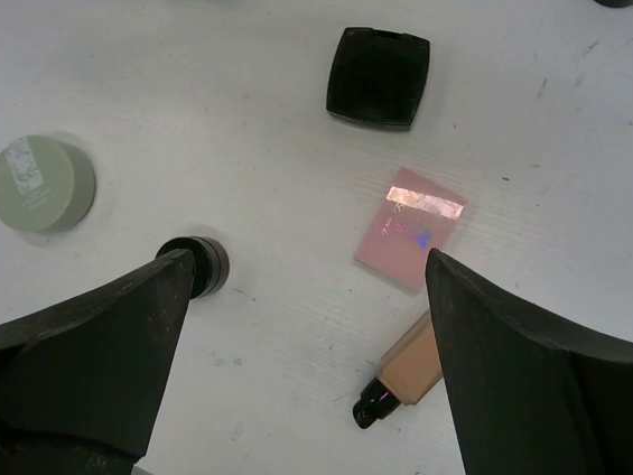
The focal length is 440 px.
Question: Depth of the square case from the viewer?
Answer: About 12.0 in.

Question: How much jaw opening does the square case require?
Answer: About 2.6 in.

